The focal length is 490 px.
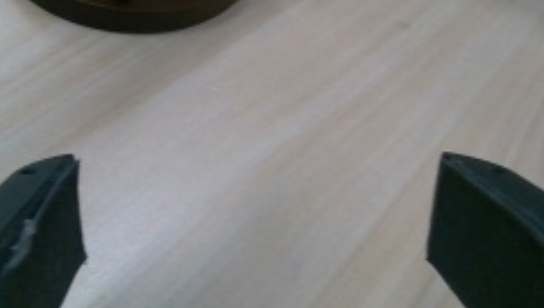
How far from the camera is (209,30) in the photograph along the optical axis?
18.9 centimetres

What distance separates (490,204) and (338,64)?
0.124m

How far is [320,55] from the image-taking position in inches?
7.84

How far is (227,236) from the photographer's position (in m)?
0.142

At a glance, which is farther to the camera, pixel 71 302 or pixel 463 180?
pixel 71 302

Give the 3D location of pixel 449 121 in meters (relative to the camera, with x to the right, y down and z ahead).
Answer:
(0.067, -0.013, 0.198)

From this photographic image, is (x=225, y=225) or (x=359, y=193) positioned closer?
(x=225, y=225)

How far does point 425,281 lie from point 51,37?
0.146 m

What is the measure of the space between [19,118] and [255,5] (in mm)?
107

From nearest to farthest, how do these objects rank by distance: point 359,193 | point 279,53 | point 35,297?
point 35,297, point 359,193, point 279,53

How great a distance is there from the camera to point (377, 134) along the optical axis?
7.19 inches

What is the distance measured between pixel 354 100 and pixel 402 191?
0.039 m

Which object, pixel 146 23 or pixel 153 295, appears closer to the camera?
pixel 153 295

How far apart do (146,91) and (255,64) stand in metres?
0.044

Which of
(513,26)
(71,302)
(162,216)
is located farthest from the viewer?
(513,26)

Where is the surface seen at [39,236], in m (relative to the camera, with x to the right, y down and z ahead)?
(-0.034, 0.012, 0.068)

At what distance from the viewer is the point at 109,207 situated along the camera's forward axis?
13.5 centimetres

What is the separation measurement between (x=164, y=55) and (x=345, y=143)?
0.072 m

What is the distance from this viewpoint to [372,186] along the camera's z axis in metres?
0.168

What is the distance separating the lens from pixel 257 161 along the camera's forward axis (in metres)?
0.160

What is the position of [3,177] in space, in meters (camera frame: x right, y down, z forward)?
(-0.076, 0.007, 0.130)

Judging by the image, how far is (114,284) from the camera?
12.4cm

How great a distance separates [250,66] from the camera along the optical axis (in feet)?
0.604
